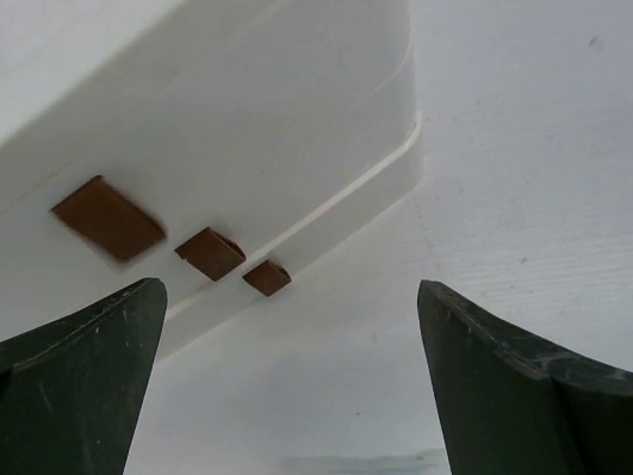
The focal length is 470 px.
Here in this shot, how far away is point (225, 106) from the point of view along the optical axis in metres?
0.16

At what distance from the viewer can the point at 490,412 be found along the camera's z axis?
0.304 ft

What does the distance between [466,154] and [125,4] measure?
27.1 centimetres

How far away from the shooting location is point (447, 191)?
338mm

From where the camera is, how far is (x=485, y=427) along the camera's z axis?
95 mm

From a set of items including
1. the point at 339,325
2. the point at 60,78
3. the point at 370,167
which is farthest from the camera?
the point at 339,325

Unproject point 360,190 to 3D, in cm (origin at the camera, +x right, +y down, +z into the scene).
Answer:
(2.6, -2.8, 28.2)

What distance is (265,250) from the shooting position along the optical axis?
0.915 feet

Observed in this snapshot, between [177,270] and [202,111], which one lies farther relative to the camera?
[177,270]

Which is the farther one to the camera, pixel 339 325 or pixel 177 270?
pixel 339 325

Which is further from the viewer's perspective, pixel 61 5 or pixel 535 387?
pixel 61 5

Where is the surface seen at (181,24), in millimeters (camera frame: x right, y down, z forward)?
(-35, -56, 122)

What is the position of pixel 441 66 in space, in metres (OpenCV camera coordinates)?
(0.096, -0.131, 0.359)

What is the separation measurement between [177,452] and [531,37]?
0.41 metres

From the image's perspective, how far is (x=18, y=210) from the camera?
0.14 metres

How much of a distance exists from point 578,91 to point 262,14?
28.4 cm

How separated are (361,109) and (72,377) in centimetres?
16.2

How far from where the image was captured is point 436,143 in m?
0.35

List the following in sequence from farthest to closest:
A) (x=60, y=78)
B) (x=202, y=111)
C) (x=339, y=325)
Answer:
(x=339, y=325), (x=202, y=111), (x=60, y=78)

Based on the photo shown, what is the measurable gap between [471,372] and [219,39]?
4.33 inches

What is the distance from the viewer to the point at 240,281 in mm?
300

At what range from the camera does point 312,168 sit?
0.23 metres

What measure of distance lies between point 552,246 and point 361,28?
0.22 m
